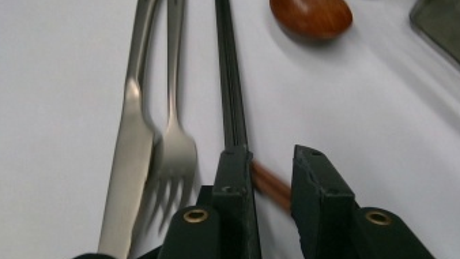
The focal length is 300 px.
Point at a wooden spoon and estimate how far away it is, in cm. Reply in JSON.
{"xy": [312, 11], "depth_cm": 16.5}
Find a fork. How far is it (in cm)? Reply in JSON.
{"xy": [173, 171], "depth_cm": 14.3}
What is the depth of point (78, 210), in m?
0.139
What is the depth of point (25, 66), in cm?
18.4
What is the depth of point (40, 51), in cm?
18.9
